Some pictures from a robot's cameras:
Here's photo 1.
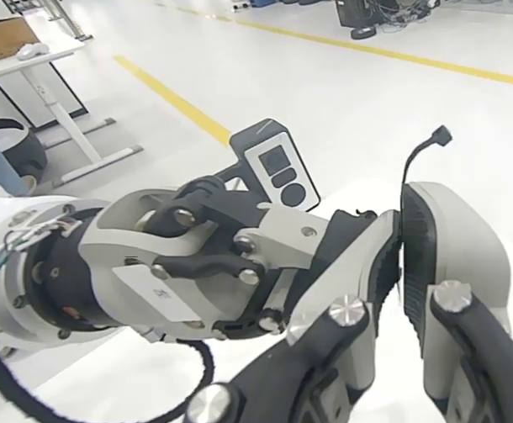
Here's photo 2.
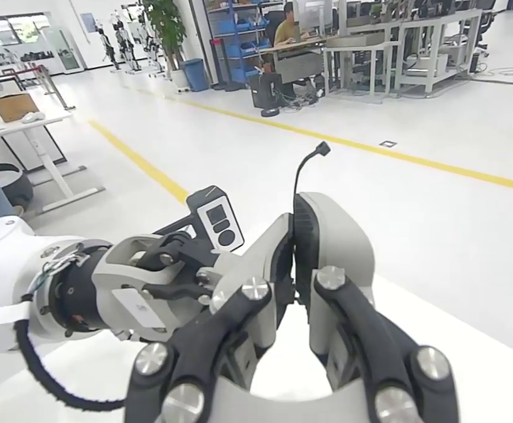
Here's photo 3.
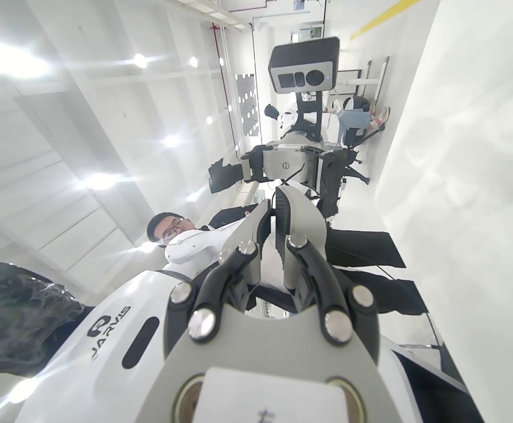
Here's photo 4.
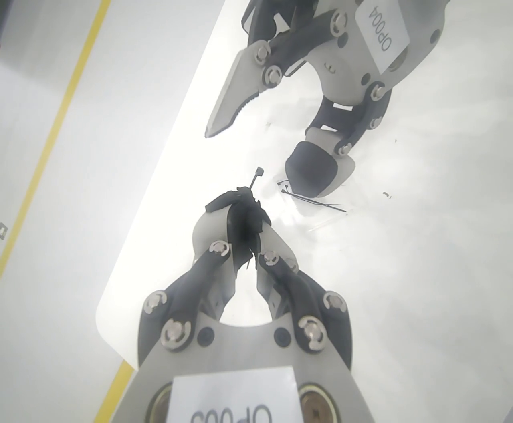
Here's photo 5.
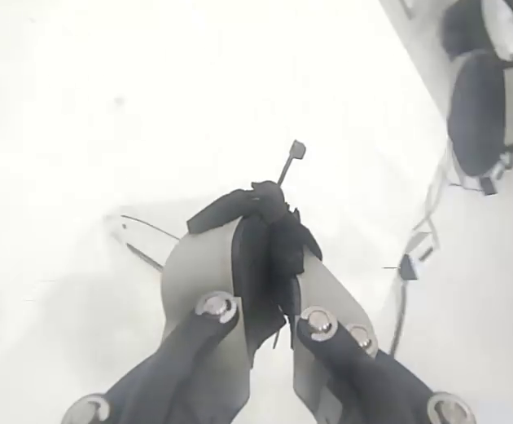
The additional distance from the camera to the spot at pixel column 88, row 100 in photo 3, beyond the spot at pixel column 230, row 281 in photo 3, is two hundred seventy-nine centimetres.
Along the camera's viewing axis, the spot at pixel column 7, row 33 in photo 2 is five hundred fifty-six centimetres out.
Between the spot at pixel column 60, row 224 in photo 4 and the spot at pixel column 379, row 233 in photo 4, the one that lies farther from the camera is the spot at pixel column 60, row 224 in photo 4.
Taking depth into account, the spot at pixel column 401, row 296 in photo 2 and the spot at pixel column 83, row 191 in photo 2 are two hundred eighty-nine centimetres apart.
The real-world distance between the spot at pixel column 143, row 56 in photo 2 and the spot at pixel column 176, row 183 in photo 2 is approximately five hundred twenty-two centimetres.
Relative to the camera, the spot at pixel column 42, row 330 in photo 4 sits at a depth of one hundred forty centimetres.
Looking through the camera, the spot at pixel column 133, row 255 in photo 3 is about three hundred fifty-seven centimetres away.
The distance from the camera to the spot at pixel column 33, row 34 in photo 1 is two hundred sixty-eight centimetres.
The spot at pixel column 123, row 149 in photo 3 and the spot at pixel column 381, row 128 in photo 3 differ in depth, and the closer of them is the spot at pixel column 381, row 128 in photo 3.
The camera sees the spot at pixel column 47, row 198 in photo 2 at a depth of two hundred seventy-one centimetres.
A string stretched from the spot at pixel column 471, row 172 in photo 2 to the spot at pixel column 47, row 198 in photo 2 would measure three hundred forty-four centimetres.
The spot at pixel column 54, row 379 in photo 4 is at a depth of one hundred thirty-three centimetres.
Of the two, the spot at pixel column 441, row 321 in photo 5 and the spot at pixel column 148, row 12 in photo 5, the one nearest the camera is the spot at pixel column 148, row 12 in photo 5.
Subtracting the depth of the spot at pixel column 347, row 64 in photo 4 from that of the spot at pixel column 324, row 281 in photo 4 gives seventeen centimetres.
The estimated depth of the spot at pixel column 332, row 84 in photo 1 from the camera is two hundred seventy-four centimetres.
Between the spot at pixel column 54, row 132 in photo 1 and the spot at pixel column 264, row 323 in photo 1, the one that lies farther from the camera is the spot at pixel column 54, row 132 in photo 1.
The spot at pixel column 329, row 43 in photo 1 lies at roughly three hundred forty-six centimetres from the camera.
